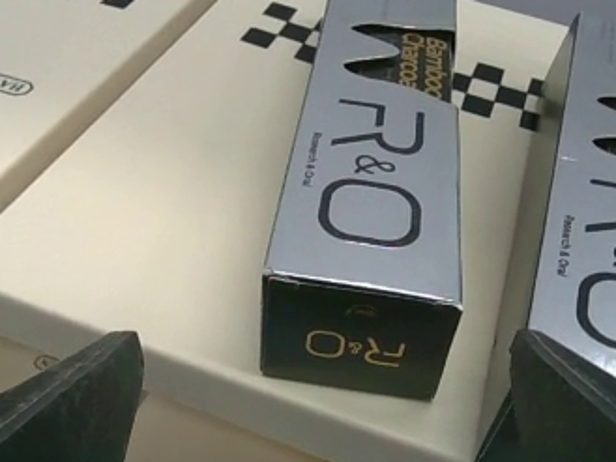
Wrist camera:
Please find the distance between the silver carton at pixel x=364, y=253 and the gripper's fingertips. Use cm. 3.4 cm
